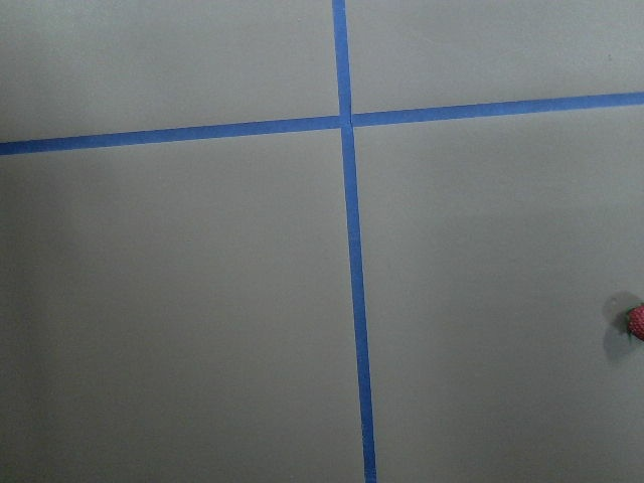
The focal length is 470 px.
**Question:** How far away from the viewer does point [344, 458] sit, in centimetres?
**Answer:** 39.8 cm

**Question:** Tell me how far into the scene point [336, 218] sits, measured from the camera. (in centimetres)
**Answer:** 37.7 cm

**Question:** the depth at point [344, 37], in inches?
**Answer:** 14.3 in

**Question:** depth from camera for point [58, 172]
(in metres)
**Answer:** 0.380 m

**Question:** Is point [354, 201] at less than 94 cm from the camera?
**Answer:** yes

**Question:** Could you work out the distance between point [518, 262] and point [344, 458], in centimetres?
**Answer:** 21.9 cm

